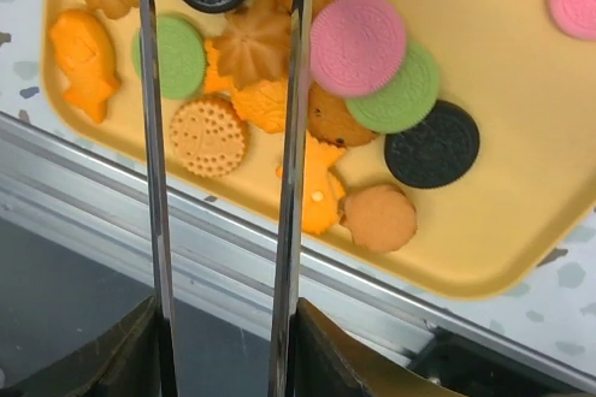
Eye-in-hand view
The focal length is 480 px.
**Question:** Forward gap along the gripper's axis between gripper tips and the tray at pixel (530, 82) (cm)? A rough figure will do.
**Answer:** Approximately 12 cm.

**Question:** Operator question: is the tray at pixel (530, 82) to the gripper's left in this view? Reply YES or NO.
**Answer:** NO.

